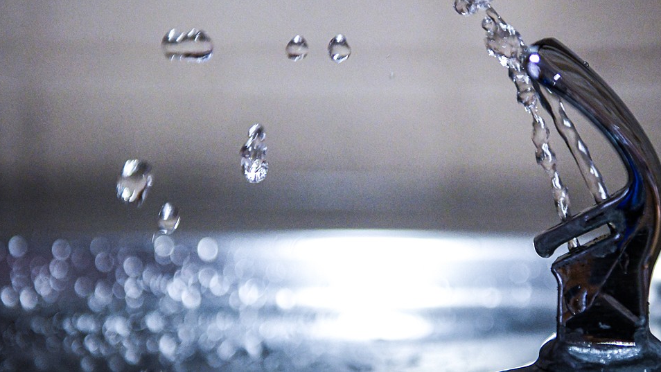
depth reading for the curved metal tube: 24.0 cm
